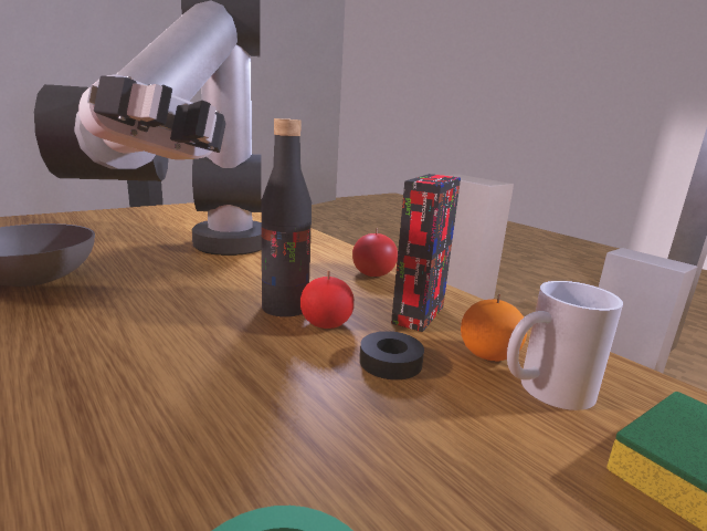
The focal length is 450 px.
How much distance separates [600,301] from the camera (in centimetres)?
42.3

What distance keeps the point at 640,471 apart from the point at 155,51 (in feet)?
2.137

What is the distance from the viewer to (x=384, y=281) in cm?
69.0

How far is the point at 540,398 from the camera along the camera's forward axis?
16.41 inches

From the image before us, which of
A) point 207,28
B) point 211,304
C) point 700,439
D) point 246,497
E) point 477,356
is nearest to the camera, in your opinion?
point 246,497

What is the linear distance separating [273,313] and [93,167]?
0.257m

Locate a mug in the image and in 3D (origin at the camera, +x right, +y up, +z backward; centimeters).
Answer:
(566,343), at (18.5, -6.8, -39.1)

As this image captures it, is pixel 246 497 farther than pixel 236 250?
No

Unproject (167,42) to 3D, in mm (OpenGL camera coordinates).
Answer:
(-236, 282, -568)

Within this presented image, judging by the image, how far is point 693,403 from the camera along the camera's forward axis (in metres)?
0.368

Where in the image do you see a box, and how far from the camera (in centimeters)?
(424, 249), 50.6 centimeters

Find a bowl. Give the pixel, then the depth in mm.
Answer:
(42,262), 559 mm

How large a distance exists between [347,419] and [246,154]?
1.713 feet

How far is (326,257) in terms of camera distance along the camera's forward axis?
78.7 cm

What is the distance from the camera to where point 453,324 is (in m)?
0.560

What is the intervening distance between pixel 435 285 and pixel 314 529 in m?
0.344

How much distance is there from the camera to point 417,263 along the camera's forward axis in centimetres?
51.5

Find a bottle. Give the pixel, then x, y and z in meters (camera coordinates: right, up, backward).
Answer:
[285, 226], at (-0.078, 0.045, -0.515)

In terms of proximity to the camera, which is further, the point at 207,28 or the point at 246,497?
the point at 207,28

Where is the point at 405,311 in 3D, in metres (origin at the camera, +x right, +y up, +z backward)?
(0.063, -0.055, -0.537)

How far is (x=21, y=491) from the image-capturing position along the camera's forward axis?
0.946ft
